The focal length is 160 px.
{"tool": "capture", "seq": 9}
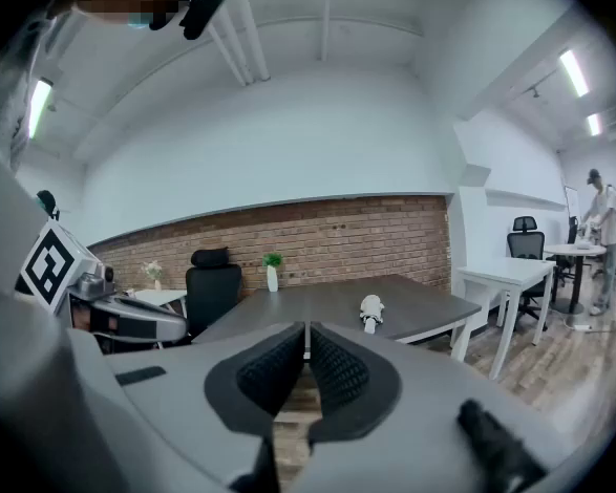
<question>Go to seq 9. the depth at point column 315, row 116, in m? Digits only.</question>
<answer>1.16</answer>
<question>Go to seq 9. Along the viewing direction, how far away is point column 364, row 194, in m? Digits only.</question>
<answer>1.18</answer>
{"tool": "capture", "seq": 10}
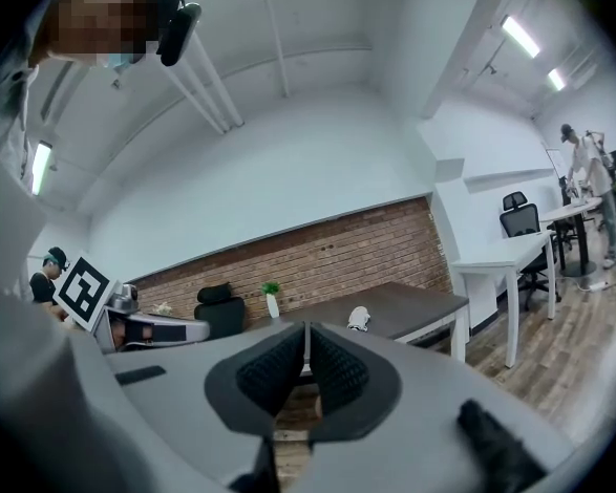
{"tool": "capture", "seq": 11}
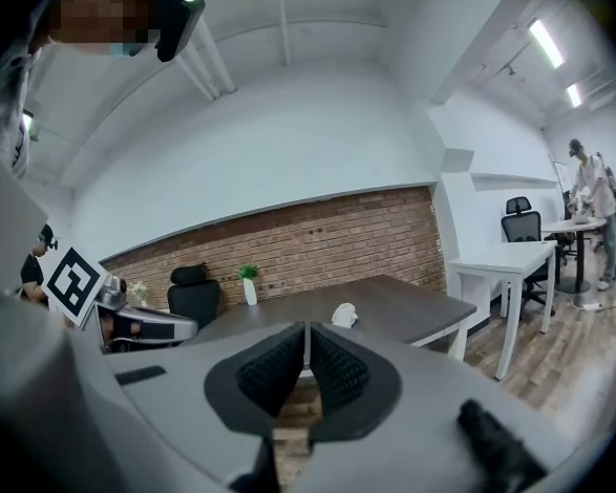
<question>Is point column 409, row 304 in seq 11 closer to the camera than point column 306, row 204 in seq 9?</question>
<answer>Yes</answer>
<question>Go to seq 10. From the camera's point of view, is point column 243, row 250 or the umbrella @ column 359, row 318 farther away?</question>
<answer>point column 243, row 250</answer>
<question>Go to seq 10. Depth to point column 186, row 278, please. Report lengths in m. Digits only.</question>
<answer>1.46</answer>
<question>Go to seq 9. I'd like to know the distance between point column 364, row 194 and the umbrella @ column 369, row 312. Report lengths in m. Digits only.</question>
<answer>0.92</answer>
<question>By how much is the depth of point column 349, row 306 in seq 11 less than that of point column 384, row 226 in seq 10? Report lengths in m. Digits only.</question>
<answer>0.76</answer>
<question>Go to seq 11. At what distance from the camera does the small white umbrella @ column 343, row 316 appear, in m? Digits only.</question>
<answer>0.56</answer>
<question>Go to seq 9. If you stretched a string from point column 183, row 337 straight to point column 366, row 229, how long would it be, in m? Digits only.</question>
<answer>1.35</answer>
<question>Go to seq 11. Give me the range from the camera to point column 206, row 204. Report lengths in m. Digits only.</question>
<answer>1.12</answer>
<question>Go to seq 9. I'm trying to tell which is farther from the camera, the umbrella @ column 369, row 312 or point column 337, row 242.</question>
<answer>point column 337, row 242</answer>
